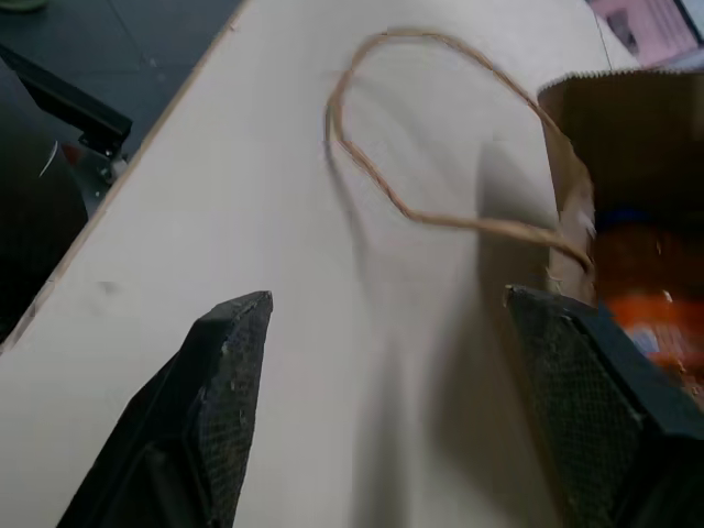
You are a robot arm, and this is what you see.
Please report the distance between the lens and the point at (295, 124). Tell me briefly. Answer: Relative to the camera, the point at (295, 124) sits at a depth of 166 mm.
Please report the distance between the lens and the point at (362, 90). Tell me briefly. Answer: Relative to the camera, the point at (362, 90) sits at a depth of 201 mm.
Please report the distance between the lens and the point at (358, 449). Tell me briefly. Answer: Relative to the camera, the point at (358, 449) sits at a depth of 124 mm.
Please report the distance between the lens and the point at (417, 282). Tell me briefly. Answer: Relative to the camera, the point at (417, 282) sits at a depth of 172 mm.
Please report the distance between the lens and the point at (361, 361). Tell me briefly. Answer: Relative to the camera, the point at (361, 361) sits at a depth of 139 mm.
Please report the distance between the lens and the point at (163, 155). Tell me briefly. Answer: Relative to the camera, the point at (163, 155) sits at a depth of 127 mm.
